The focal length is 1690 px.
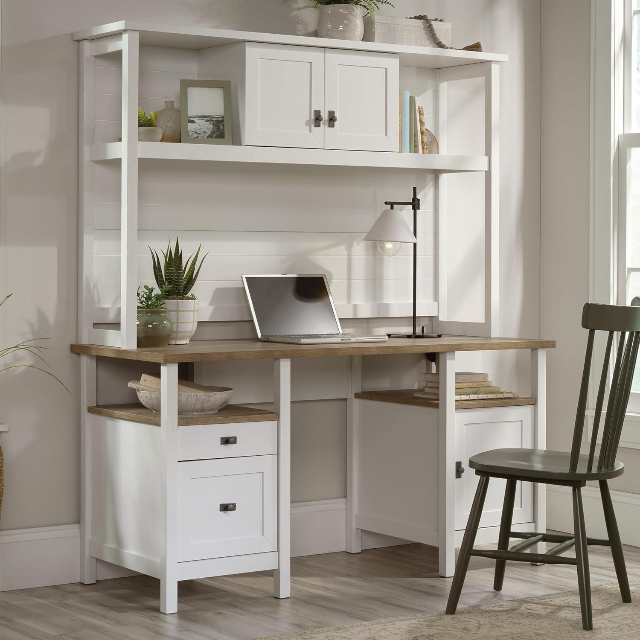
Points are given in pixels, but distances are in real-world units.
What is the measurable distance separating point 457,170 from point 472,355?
3.41 feet

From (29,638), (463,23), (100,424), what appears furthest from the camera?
(463,23)

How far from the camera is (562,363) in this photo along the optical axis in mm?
7462

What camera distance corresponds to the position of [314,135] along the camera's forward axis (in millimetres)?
5960

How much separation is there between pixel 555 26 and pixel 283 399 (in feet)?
9.13

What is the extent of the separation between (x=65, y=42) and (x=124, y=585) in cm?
188

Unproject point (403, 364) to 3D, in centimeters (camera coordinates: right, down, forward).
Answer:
(34, 18, 694)

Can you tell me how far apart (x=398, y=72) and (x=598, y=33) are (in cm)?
115

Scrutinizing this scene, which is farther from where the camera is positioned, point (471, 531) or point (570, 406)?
point (570, 406)

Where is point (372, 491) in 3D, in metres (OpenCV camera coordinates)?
(0.20, 0.66, 6.54)

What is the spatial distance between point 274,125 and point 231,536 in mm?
1446

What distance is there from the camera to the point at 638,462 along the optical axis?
271 inches

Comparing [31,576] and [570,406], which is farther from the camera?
[570,406]

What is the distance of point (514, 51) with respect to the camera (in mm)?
7442

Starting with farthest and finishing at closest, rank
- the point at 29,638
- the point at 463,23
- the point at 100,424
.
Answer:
the point at 463,23
the point at 100,424
the point at 29,638

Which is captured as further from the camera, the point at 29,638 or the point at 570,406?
the point at 570,406

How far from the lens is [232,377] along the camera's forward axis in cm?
622

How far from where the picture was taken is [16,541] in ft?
18.8

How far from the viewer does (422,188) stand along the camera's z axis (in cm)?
699

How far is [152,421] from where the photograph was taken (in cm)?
523

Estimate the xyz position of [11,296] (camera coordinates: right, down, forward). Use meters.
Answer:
(-1.04, -0.08, 5.73)

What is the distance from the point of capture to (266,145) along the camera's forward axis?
5805mm

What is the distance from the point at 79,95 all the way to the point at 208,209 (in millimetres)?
671
